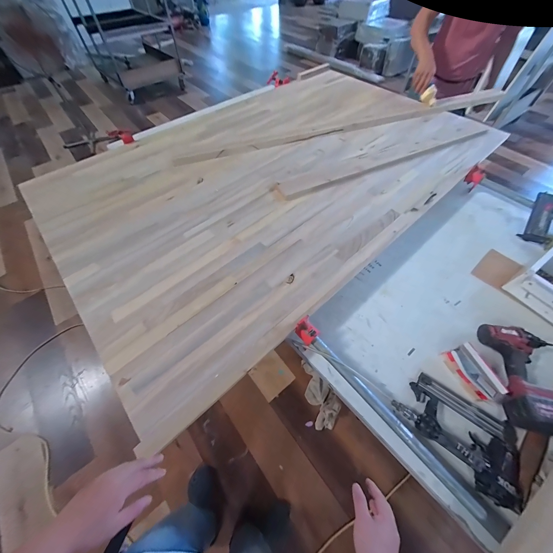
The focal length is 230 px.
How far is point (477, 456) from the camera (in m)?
0.526
